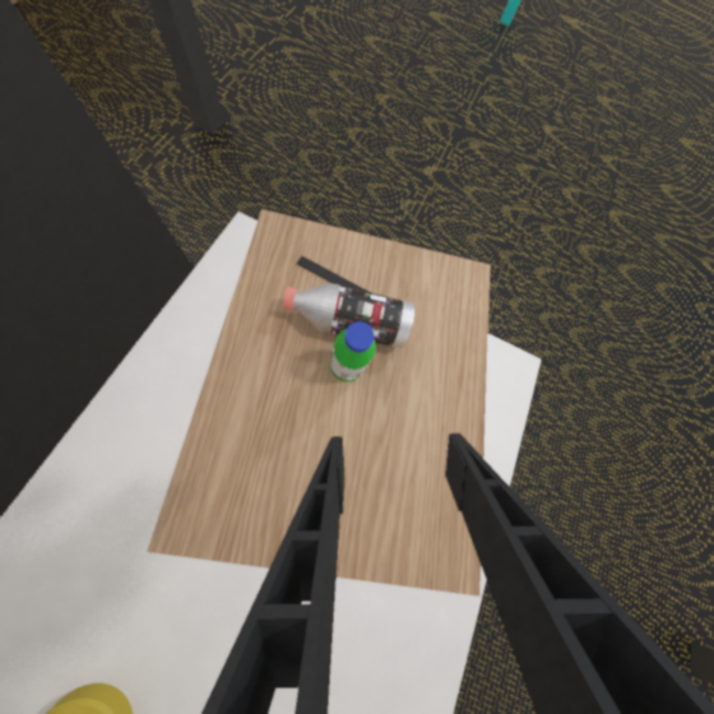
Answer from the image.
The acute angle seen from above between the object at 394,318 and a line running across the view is 10°.
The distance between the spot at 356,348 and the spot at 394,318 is 0.105 m.
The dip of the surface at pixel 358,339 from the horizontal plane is 1°.
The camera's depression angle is 72°.
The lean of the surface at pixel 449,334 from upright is 90°.
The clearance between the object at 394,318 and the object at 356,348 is 0.009 m.
